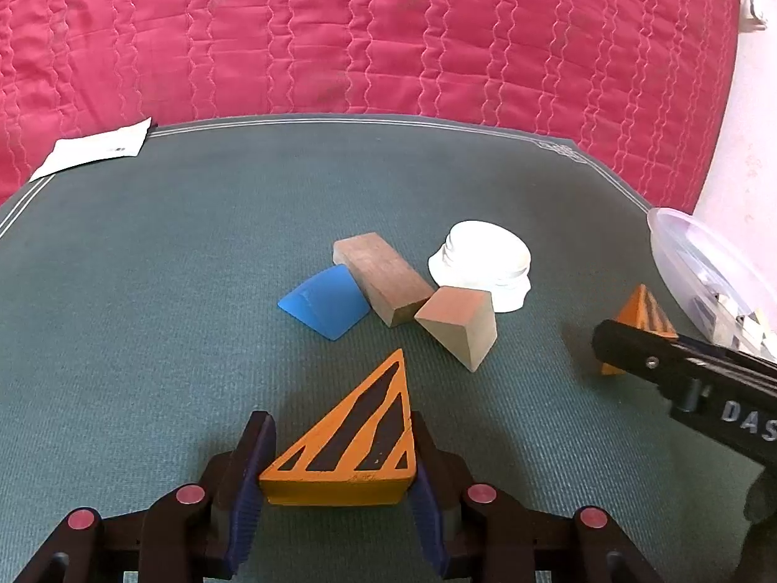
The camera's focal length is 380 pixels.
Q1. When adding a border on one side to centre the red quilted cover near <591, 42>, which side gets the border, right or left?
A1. right

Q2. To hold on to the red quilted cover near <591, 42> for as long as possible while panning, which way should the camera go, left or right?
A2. right

